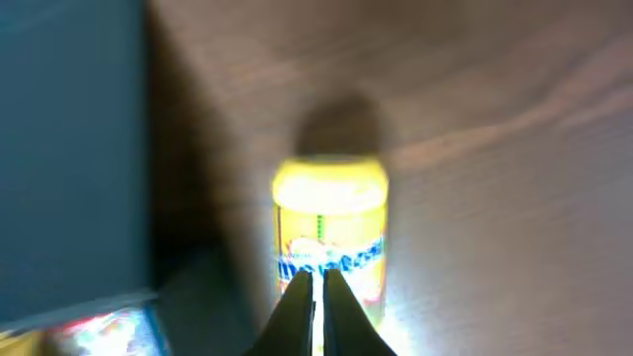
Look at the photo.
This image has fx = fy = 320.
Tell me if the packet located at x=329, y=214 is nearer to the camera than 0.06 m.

No.

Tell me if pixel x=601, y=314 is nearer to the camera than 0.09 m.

No.

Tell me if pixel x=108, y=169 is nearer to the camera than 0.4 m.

Yes.

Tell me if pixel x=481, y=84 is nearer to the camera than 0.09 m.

No.

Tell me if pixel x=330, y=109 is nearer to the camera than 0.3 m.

Yes.

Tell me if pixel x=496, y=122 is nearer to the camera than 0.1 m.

No.

